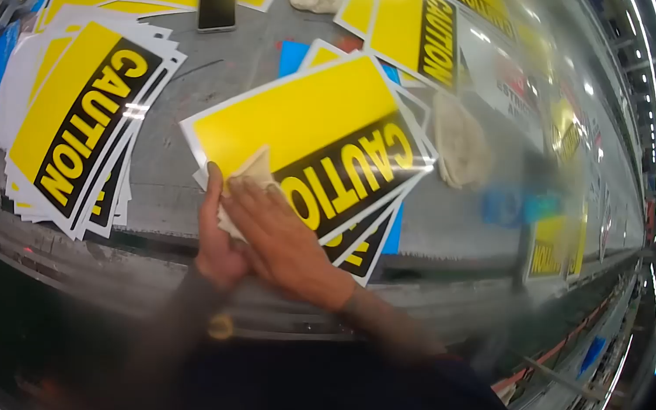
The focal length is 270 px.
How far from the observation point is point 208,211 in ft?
0.984

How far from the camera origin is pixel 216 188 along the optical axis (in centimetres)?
30.3

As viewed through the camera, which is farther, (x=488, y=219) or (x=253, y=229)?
(x=488, y=219)

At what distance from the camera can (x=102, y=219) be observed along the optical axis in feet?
1.029

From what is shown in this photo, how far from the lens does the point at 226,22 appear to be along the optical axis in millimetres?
358

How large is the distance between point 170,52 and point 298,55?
0.223 metres

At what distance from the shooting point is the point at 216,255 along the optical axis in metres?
0.315

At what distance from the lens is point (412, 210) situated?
48.1cm

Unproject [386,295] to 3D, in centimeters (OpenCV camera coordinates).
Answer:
(10.8, 16.3, 46.0)

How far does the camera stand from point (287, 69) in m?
0.399

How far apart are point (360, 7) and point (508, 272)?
0.716m

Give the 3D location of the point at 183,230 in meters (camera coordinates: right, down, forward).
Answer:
(-0.220, 0.042, 0.368)

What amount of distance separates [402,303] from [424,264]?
0.277ft

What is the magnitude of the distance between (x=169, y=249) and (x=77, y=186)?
0.247 metres

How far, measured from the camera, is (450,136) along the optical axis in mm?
506

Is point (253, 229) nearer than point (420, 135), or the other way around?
point (253, 229)

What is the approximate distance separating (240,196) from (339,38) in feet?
1.123

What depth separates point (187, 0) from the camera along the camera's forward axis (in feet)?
1.085

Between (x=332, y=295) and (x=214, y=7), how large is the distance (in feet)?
1.639

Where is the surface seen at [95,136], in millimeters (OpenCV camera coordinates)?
(-371, -106, 300)

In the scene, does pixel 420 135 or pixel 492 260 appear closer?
pixel 420 135
